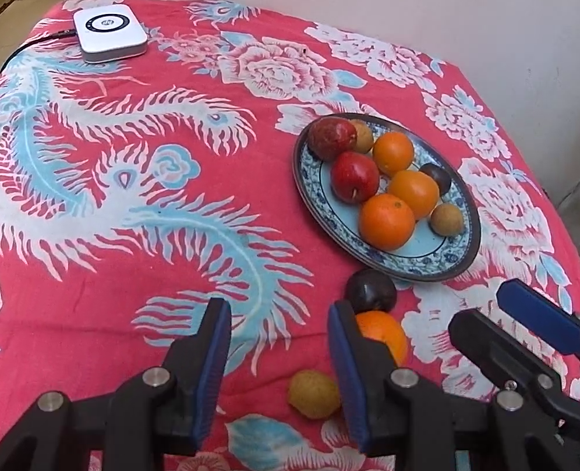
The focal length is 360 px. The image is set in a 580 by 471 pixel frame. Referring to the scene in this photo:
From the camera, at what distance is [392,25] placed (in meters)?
0.402

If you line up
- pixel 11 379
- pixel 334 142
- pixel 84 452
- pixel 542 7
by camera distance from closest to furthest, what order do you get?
pixel 84 452
pixel 11 379
pixel 334 142
pixel 542 7

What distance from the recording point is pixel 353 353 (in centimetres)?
9.0

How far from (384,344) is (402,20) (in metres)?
0.454

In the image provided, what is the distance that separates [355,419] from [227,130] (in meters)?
0.205

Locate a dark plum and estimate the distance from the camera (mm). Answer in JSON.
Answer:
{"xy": [371, 290], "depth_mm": 176}

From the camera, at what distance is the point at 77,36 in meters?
0.234

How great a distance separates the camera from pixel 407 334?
19.2 centimetres

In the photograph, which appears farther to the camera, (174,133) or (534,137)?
(534,137)

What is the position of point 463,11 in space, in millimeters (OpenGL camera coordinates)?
(248, 309, -384)

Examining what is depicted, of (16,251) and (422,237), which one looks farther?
(422,237)

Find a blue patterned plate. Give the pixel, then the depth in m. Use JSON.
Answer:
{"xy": [464, 248], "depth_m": 0.228}

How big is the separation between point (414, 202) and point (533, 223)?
18.6 cm

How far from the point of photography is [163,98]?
233mm

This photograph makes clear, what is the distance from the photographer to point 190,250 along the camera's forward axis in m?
0.181

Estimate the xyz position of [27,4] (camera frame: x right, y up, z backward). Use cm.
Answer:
(-138.6, 120.7, -119.8)

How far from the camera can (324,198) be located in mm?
222

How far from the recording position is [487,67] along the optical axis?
472mm

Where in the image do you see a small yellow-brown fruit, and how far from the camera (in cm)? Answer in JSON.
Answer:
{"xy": [314, 394], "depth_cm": 14.1}

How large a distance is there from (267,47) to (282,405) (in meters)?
0.312

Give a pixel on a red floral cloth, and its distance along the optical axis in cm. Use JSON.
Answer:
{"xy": [88, 181], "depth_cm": 18.1}
